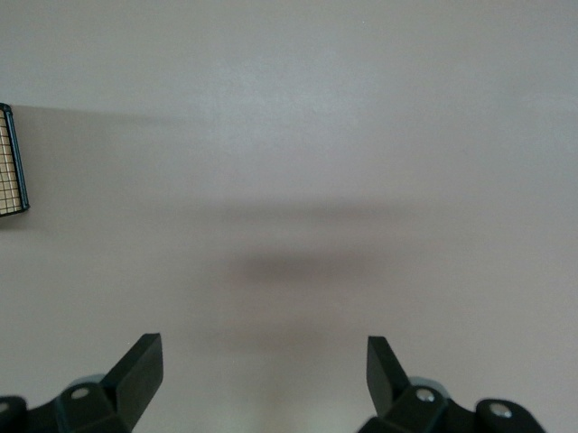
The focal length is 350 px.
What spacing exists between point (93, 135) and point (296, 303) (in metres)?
0.405

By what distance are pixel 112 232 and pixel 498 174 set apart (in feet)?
1.994

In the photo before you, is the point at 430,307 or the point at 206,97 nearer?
the point at 206,97

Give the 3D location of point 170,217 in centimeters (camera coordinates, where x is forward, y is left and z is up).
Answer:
(54.1, 18.8, 0.0)

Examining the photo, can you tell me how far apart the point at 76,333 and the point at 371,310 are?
0.490 metres

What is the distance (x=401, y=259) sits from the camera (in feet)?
1.834

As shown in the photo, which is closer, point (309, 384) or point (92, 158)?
point (92, 158)

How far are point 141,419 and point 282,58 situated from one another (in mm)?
642

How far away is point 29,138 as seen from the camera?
51.7 centimetres

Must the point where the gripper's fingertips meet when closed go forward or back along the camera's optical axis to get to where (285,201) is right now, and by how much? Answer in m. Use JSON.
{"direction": "forward", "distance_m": 0.376}

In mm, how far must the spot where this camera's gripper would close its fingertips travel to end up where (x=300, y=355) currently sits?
459

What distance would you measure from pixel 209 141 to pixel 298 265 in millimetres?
236

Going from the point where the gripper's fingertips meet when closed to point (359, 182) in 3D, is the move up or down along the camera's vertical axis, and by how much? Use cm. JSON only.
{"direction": "up", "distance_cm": 11.4}

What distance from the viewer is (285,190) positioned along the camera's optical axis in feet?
1.760

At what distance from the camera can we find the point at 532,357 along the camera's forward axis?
0.595 meters

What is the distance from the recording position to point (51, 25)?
1.605 feet

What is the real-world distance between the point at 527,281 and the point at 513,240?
0.078 metres

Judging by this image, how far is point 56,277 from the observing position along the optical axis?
55.6 centimetres

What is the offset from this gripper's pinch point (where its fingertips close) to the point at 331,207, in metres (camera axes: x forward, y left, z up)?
(0.378, -0.074, 0.075)

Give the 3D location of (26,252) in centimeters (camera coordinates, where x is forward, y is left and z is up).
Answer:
(54.8, 41.9, -5.4)

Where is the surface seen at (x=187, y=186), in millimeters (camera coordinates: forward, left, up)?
(533, 158, 48)

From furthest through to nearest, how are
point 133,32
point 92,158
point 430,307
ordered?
point 430,307 > point 92,158 > point 133,32

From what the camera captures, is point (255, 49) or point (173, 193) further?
point (173, 193)

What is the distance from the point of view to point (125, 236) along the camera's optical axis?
21.50 inches

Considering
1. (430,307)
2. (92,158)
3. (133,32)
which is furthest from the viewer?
(430,307)

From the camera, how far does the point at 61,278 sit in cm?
55.7

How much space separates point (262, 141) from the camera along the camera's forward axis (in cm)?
52.2
